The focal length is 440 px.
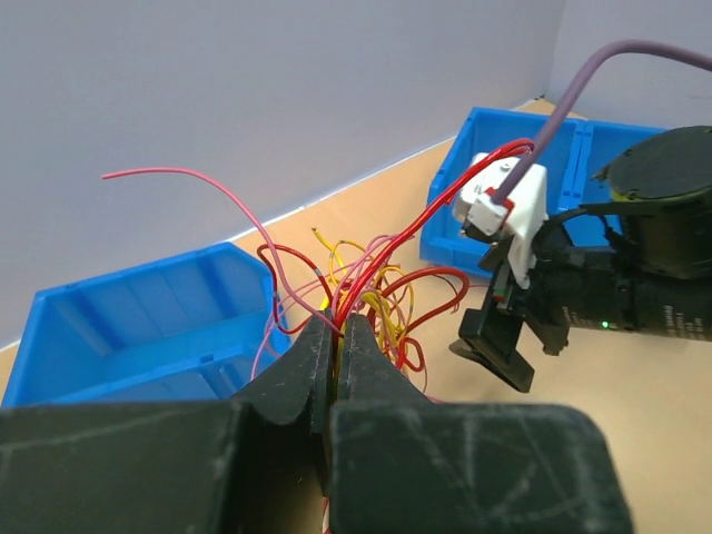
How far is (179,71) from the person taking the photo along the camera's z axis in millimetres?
478

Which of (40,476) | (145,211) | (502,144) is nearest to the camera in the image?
(40,476)

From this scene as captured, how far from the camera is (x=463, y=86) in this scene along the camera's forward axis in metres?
0.733

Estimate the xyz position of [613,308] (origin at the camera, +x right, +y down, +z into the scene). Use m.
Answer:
(0.154, 0.021, 0.261)

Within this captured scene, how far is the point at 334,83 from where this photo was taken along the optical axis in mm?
595

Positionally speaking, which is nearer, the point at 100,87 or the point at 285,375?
the point at 285,375

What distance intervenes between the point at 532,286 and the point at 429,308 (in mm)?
240

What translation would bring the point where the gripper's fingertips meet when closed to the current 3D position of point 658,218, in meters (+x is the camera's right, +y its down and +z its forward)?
(0.148, -0.042, 0.056)

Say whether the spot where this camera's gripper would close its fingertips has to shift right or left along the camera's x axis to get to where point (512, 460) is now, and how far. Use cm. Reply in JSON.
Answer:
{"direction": "right", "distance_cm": 1.7}

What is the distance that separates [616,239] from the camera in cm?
24.0

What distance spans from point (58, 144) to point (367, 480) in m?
0.550

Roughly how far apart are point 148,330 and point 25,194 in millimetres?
195

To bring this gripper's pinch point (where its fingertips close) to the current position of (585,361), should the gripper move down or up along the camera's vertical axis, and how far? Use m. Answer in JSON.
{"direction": "down", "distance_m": 0.076}

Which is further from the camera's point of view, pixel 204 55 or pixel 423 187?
pixel 423 187

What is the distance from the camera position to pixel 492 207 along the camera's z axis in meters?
0.243

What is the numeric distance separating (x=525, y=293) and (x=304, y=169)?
1.467 ft

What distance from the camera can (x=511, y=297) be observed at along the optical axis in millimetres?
284

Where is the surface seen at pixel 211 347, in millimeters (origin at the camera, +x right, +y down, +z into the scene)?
(-172, 87, 508)

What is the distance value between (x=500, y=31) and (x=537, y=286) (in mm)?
591

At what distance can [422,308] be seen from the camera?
523mm

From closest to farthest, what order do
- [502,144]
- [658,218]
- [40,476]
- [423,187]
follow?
1. [40,476]
2. [658,218]
3. [502,144]
4. [423,187]

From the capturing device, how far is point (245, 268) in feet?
1.610

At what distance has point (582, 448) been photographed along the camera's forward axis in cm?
3.2

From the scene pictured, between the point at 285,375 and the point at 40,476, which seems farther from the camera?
the point at 285,375

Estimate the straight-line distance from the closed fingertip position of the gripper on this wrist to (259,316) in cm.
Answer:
40.3

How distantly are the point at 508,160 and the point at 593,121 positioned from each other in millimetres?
392

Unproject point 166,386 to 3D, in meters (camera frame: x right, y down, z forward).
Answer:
(-0.167, 0.098, 0.374)
